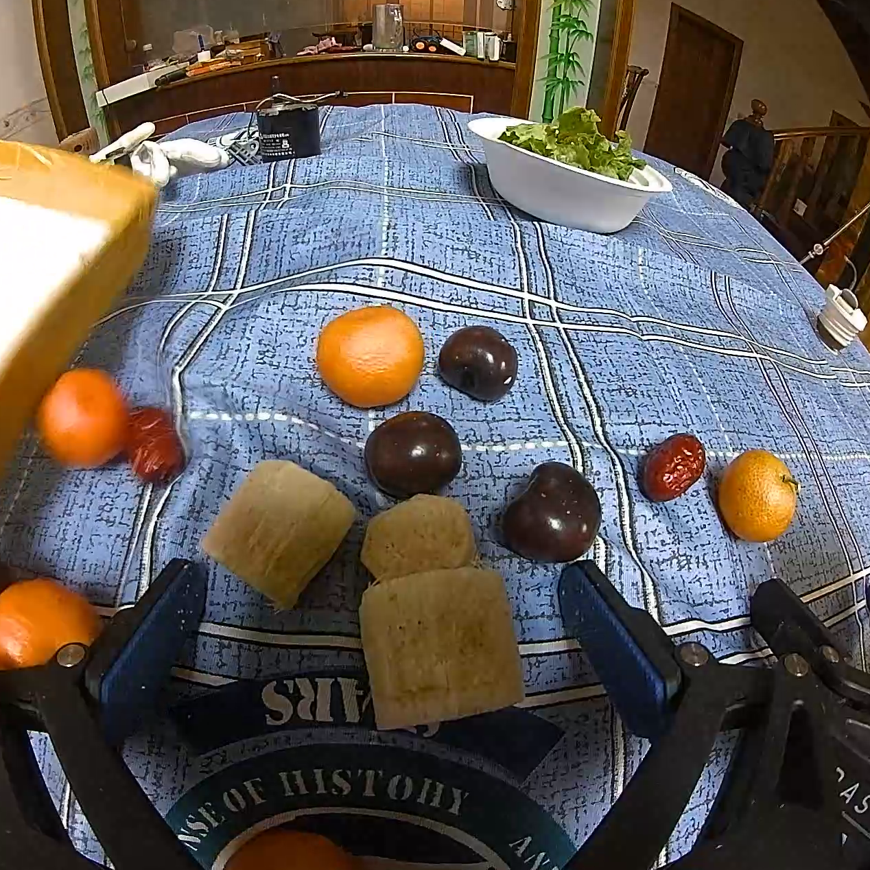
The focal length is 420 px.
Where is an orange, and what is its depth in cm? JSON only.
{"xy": [368, 350], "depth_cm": 12.7}
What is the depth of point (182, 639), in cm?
8.8
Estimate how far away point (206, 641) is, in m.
0.096
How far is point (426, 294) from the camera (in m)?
0.177
